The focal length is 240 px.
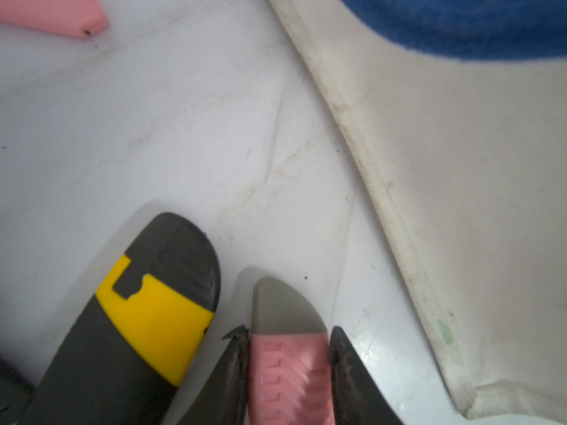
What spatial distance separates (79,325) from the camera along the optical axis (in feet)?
0.25

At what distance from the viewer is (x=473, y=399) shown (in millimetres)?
114

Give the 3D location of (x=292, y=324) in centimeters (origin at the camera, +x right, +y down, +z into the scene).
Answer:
(0.4, 3.9, 9.0)

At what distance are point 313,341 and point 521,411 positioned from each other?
0.341 feet

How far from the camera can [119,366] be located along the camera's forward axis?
75mm

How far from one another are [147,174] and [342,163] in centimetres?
9.3

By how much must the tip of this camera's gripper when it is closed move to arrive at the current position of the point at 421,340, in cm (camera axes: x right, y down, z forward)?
(6.7, 1.2, 2.3)

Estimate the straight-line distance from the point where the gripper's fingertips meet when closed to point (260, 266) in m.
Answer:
0.03

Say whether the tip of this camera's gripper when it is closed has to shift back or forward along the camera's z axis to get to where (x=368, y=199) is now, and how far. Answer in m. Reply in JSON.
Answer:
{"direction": "forward", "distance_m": 0.030}

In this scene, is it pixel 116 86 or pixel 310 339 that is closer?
pixel 310 339

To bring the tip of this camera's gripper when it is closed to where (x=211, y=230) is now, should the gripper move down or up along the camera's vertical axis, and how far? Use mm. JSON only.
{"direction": "up", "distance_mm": 41}

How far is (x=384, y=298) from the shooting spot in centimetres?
11.9

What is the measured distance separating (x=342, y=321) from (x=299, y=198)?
0.191 feet

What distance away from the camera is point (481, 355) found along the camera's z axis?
0.11m

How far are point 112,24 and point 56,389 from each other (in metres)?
0.14

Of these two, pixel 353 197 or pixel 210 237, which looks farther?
pixel 353 197

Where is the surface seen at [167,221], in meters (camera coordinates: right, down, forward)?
(-0.042, 0.003, 0.089)

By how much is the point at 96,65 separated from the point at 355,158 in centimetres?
12.5

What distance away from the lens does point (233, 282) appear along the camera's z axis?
104 mm

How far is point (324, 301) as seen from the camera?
11.2 centimetres

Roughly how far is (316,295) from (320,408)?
0.04m

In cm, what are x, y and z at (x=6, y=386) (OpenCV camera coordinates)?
(-8.3, 4.9, 7.5)

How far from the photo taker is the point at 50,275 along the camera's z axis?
0.294 feet

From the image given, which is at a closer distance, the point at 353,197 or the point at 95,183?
the point at 95,183

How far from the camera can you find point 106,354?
7.5 cm
